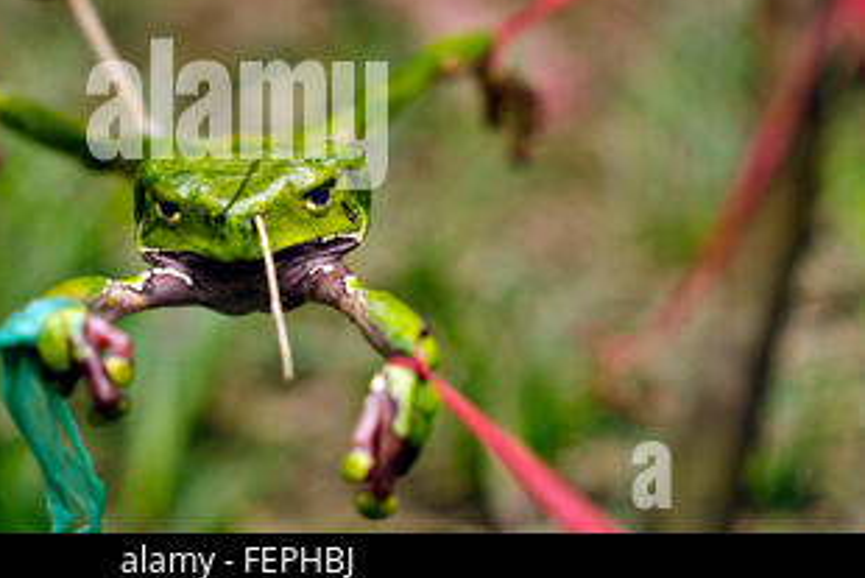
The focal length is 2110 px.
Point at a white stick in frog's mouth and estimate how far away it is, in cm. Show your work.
Location: (274, 300)
Edge pixels: (258, 216), (291, 381)
Apparent size = sqrt((291 - 258)^2 + (381 - 216)^2) = 168 px
Actual size: about 2.8 cm
Distance from the camera = focal length * actual size / apparent size = 2110 * 2.8 / 168 = 35.2 cm
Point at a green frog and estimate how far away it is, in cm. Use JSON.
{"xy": [238, 241], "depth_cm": 35.8}
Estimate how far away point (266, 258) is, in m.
0.356
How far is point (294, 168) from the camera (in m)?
0.370
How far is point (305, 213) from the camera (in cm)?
36.5
